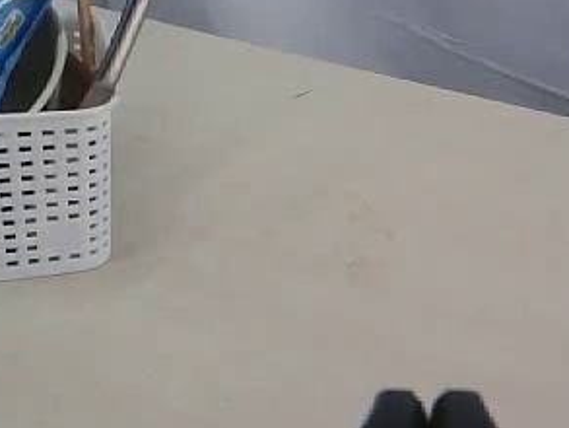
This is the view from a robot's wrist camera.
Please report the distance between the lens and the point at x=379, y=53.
about 1036 millimeters
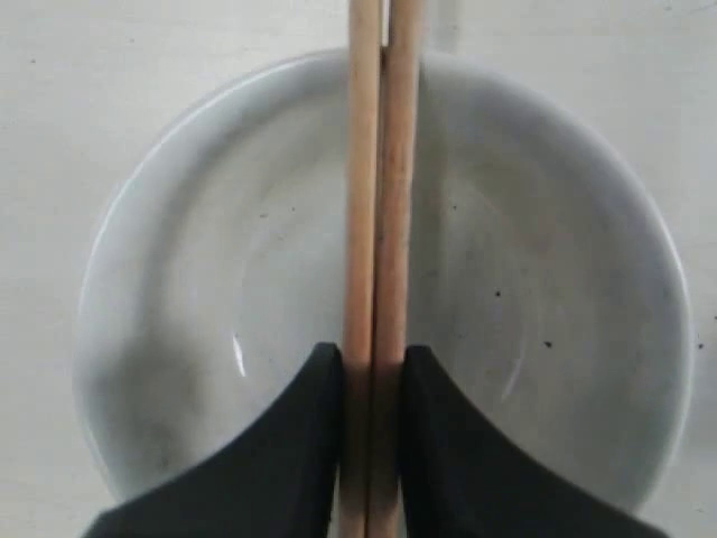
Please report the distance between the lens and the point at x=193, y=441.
about 137 millimeters
